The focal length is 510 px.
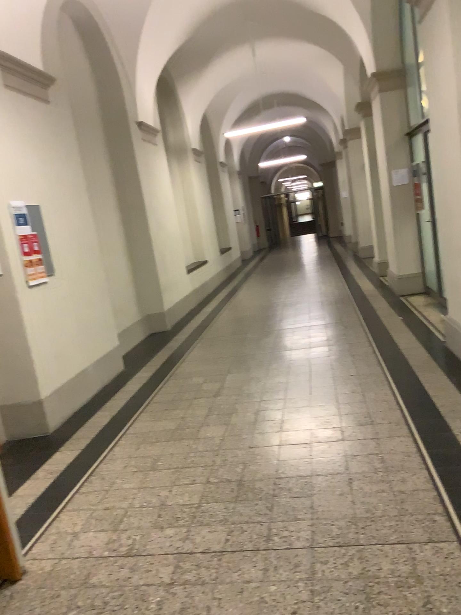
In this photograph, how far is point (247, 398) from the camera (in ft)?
13.7

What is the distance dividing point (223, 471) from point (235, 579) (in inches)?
37.1

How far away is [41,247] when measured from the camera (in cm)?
422

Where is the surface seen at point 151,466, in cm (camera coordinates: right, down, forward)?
(-50, 105, 325)

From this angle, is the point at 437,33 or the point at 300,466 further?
the point at 437,33

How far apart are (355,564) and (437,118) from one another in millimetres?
3560

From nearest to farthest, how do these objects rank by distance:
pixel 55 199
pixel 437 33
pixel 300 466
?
pixel 300 466, pixel 437 33, pixel 55 199

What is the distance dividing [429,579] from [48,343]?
3.29 m

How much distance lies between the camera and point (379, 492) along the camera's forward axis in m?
2.56

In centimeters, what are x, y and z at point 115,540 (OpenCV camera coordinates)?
(-56, 118, 251)

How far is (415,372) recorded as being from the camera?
3.85m

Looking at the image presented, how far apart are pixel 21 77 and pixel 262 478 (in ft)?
12.1

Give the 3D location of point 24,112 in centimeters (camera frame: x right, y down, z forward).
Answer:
(-169, -154, 419)

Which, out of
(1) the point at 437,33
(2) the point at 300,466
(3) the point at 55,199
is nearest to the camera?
(2) the point at 300,466

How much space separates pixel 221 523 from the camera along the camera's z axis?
8.24 ft

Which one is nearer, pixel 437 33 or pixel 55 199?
pixel 437 33

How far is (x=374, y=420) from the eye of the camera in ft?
11.1

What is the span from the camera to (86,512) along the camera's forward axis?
2.82 m

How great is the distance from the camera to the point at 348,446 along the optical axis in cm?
309

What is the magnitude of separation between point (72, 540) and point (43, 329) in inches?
79.7

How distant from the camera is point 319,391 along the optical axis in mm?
4070

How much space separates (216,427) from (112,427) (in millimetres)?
881

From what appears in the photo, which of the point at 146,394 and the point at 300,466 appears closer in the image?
the point at 300,466
